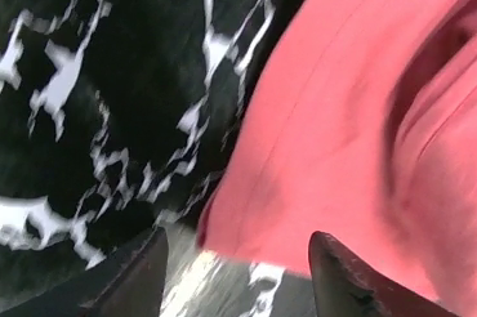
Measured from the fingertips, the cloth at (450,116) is 2.9 in away.
